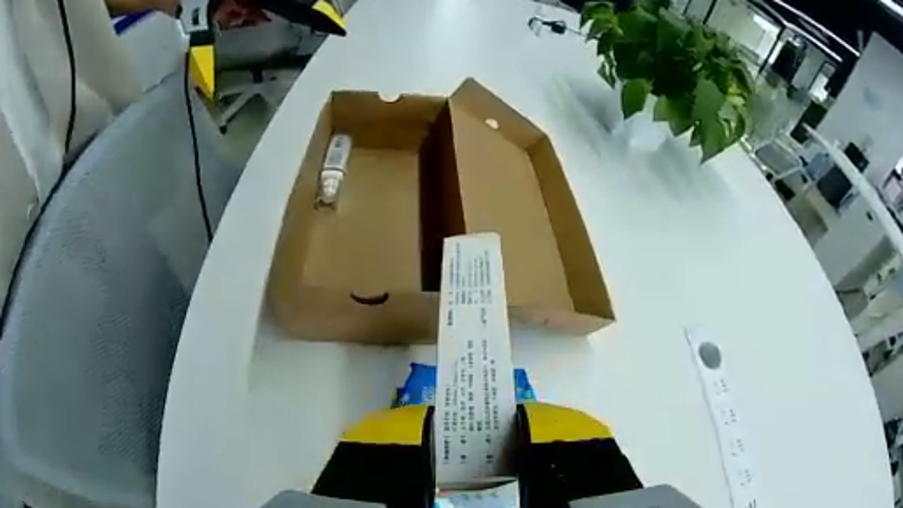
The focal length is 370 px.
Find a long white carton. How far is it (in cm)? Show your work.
Pixel: (475, 347)
Opposite edges: (436, 361), (512, 361)
Apparent span = 512 - 436 = 76 px
Physical span: about 2.7 cm
Depth = focal length * physical span / apparent span = 370 * 2.7 / 76 = 13.1 cm
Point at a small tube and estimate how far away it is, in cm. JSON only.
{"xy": [336, 166], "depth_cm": 41.0}
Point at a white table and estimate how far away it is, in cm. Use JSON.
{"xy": [229, 408], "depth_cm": 24.3}
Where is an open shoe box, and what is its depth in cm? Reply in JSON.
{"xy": [422, 204], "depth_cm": 44.0}
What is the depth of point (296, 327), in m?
0.28
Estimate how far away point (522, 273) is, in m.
0.34
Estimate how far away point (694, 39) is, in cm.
44.9
